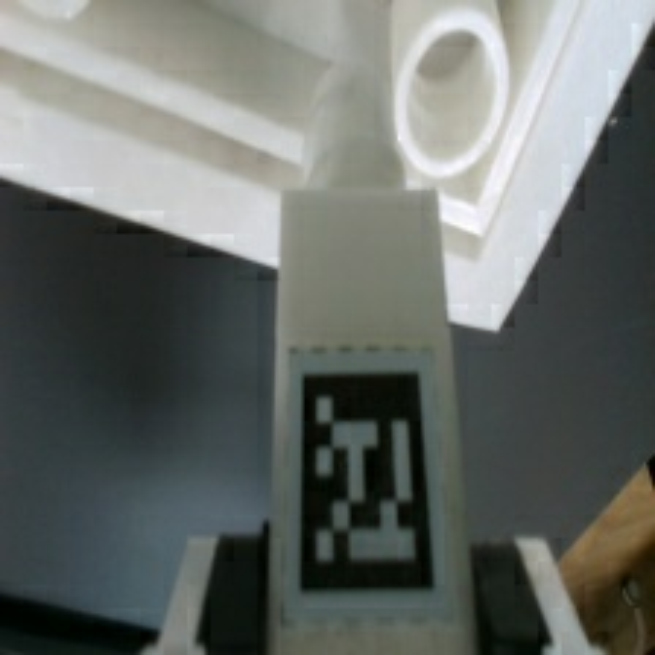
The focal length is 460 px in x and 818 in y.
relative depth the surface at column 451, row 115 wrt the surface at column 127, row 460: -12 cm
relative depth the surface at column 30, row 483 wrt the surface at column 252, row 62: 14 cm
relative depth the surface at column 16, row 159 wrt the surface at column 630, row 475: -13 cm
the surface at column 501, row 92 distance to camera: 14 cm
